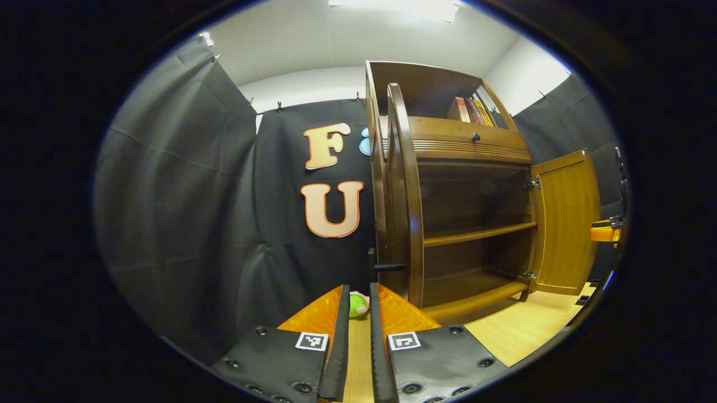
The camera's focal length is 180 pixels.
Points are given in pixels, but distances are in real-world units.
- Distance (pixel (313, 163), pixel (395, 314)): 92.6 cm
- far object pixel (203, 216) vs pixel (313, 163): pixel (313, 163)
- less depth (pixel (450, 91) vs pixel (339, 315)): pixel (339, 315)
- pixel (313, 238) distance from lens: 91.1 cm
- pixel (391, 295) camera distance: 11.3 cm
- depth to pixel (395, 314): 8.6 cm
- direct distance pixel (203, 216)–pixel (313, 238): 57.1 cm
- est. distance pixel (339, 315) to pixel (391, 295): 4.3 cm
